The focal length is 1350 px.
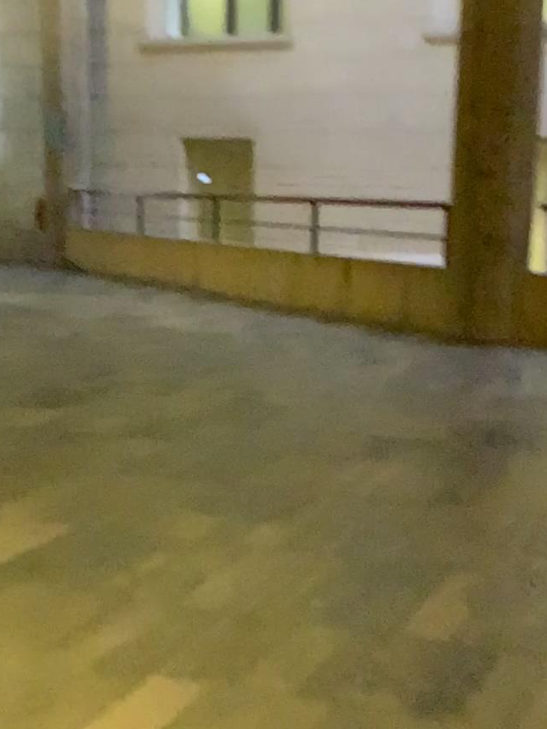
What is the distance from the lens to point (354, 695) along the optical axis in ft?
9.13

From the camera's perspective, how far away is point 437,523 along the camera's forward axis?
4.13 metres

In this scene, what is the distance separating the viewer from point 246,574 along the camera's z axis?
3599mm

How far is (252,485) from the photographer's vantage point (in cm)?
459

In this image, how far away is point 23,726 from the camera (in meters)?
2.57

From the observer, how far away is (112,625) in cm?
317

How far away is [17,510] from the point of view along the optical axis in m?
4.23

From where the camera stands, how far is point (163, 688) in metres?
2.78
